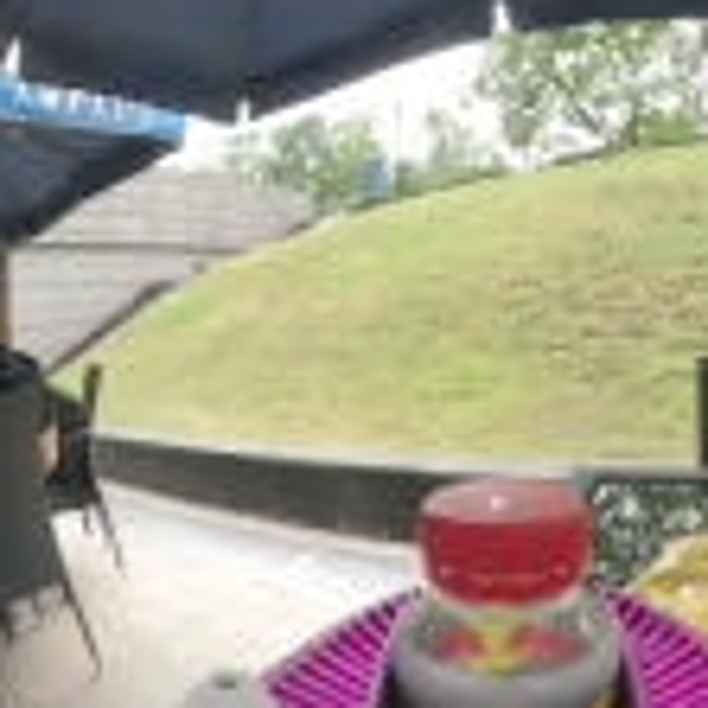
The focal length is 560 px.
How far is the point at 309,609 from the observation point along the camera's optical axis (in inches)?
70.31

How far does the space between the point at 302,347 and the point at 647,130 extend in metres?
3.460

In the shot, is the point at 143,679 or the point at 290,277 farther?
the point at 290,277

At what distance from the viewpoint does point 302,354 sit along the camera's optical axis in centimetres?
429.1

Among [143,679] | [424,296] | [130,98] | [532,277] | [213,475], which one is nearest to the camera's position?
[143,679]

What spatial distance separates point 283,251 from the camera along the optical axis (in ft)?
20.169

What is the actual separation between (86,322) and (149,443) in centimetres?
334.8

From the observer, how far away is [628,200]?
4145 millimetres

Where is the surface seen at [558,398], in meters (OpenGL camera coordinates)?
(1.074, -0.236, -2.820)

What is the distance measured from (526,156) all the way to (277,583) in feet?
14.200

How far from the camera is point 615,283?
3.390 metres

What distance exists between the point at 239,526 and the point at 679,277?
306.5 centimetres

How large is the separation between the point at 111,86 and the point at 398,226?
3.798 metres

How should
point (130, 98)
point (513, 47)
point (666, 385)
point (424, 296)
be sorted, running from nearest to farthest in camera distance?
point (130, 98)
point (666, 385)
point (424, 296)
point (513, 47)

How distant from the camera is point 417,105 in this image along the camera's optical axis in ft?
17.427

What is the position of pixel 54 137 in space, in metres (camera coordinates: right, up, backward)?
(-1.874, 1.255, -2.750)

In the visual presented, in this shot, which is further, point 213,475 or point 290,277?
point 290,277

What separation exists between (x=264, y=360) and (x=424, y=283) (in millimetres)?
1405

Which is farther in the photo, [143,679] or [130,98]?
[130,98]

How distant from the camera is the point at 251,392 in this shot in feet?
13.620

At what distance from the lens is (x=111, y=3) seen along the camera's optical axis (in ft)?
5.460

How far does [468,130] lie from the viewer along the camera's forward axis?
506.6 centimetres

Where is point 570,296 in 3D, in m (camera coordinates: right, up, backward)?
(1.413, 0.392, -3.478)
